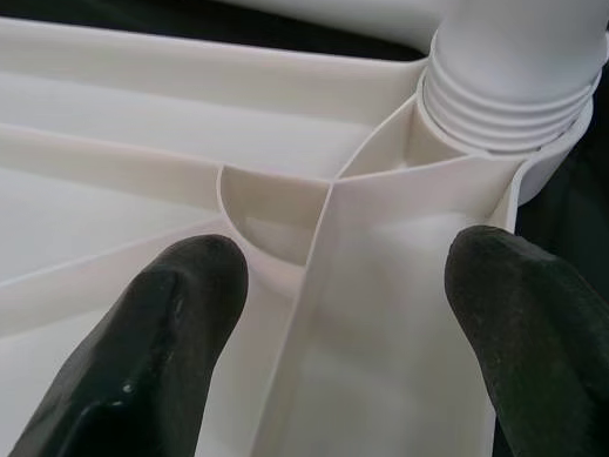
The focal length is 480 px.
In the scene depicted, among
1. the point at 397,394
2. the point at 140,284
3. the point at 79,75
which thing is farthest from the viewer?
the point at 79,75

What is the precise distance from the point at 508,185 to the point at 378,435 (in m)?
0.08

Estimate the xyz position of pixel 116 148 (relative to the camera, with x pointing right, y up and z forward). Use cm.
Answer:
(-7.1, 3.0, 18.0)

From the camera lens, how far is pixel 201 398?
76 millimetres

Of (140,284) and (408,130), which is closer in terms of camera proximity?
(140,284)

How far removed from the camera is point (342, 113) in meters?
0.19

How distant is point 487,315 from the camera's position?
0.08 meters

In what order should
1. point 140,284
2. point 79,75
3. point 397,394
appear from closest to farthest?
1. point 140,284
2. point 397,394
3. point 79,75

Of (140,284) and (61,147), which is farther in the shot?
(61,147)

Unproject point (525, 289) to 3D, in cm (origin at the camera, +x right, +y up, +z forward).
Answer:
(3.4, -0.9, 7.3)

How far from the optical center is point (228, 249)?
3.99 inches

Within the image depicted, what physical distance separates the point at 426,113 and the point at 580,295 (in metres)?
0.09

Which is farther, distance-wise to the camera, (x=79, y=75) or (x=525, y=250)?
(x=79, y=75)

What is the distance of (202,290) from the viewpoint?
77 millimetres

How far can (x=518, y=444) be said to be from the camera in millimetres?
73

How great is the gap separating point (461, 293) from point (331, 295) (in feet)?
0.22

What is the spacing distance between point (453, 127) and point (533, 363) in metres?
0.09

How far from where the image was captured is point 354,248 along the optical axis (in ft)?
0.54

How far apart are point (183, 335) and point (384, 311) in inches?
3.83

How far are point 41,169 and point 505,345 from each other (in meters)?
0.19

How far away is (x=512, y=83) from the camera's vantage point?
0.12m

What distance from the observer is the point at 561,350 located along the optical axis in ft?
0.21

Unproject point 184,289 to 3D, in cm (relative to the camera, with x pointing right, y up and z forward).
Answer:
(-1.8, -0.9, 7.2)
